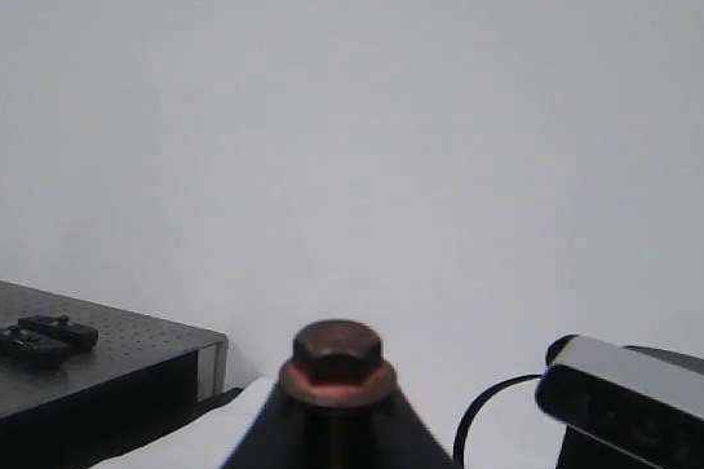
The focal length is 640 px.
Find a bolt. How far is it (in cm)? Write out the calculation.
Position in the image: (335, 350)
Endpoints: (293, 352), (381, 352)
Size in pixels = 381 − 293 = 88 px
Actual size ≈ 1.5 cm
Distance from the camera = focal length × actual size ÷ size in pixels = 640 × 1.5 ÷ 88 = 10.9 cm
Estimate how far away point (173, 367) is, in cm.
76.8
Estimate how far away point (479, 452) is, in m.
0.722
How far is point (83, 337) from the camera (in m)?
0.727
